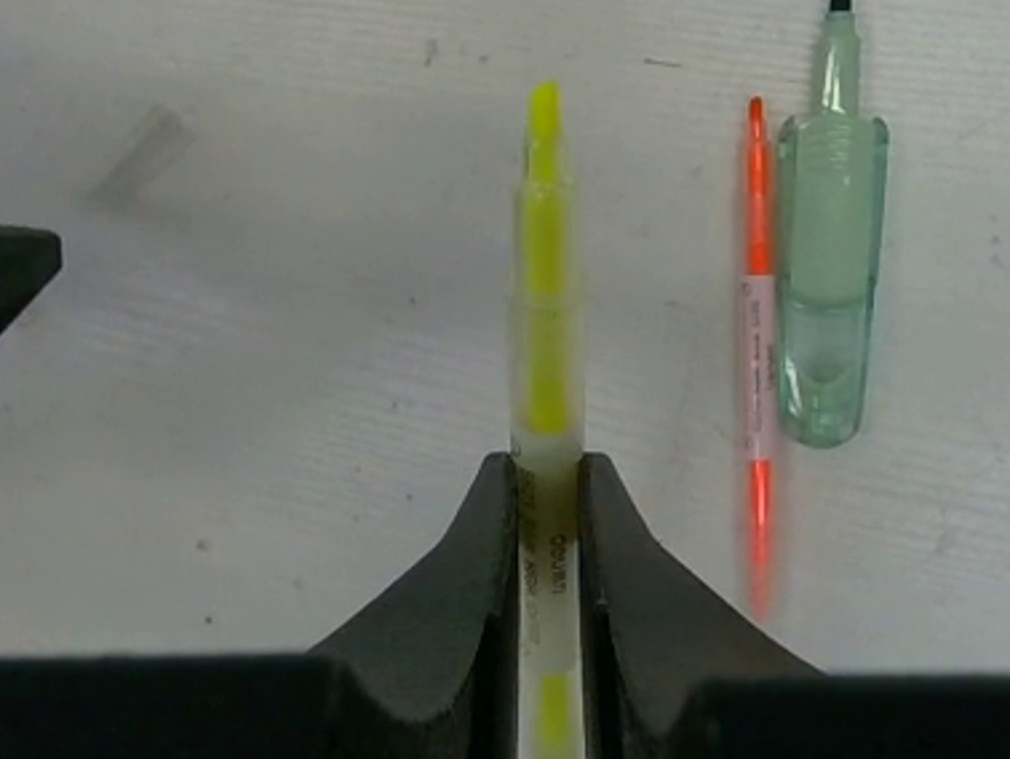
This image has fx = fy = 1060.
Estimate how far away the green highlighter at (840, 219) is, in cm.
25.7
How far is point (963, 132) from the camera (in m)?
0.264
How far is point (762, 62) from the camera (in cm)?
27.1
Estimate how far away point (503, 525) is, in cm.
11.5
